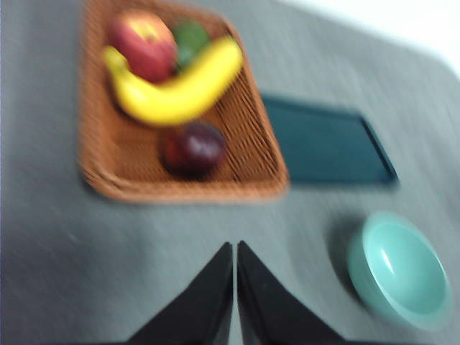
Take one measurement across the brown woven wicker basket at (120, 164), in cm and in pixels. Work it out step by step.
Physical size ≈ 19.7 cm
Edges: (80, 101), (261, 101)
Size in the image = 261 - 80 = 181 px
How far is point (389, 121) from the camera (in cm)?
63.7
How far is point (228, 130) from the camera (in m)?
0.398
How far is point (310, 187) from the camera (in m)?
0.438
